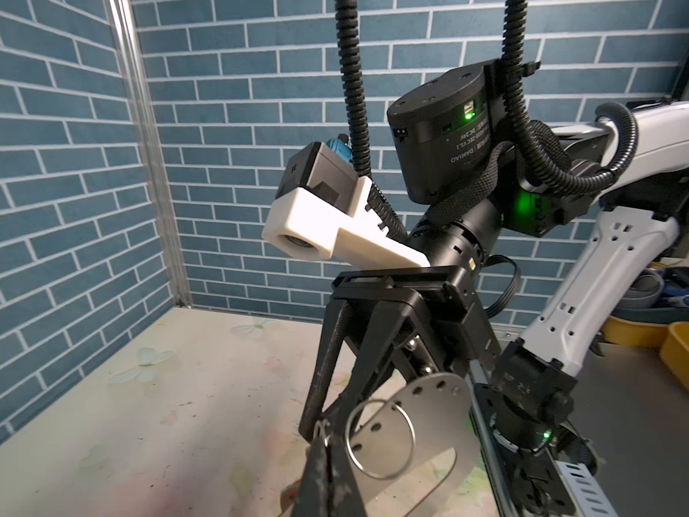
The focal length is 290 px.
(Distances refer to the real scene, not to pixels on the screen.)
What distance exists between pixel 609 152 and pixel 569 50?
44.3cm

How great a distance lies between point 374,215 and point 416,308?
51mm

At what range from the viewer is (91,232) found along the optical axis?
548 millimetres

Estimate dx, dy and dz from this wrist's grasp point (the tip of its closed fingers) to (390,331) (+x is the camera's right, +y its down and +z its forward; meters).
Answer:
(0.030, -0.024, 0.054)

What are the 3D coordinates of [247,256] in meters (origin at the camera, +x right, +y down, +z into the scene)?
(-0.261, 0.000, 0.757)

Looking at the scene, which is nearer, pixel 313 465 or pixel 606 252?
pixel 313 465

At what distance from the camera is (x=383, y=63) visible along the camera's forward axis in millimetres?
578

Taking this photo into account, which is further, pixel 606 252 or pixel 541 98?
pixel 541 98

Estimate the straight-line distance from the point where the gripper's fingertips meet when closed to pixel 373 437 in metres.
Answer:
0.041

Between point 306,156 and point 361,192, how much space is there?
0.102 ft

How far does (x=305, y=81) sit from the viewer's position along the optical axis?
603 millimetres

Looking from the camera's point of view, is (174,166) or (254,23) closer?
(254,23)

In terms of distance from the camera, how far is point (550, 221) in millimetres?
221

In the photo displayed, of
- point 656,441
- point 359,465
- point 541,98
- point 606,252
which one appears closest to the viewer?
point 359,465

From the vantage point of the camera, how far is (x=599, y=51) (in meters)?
0.544

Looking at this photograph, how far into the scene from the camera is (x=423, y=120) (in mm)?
174

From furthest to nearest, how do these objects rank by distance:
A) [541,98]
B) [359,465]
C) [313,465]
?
1. [541,98]
2. [359,465]
3. [313,465]

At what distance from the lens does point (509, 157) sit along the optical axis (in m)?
0.205

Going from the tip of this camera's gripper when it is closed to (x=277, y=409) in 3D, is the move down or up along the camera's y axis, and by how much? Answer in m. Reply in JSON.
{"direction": "down", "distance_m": 0.185}

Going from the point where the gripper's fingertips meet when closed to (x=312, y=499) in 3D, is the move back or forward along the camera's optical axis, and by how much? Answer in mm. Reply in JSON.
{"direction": "back", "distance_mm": 26}

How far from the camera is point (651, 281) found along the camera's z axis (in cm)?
65.9

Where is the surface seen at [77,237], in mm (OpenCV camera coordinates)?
(-511, -38, 521)

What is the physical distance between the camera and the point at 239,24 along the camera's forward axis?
0.586 metres

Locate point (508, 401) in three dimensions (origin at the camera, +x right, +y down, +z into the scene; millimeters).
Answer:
(234, 193, 418)

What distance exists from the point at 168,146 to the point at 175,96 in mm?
104

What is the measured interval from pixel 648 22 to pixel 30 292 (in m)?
1.078

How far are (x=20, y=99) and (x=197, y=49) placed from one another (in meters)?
0.312
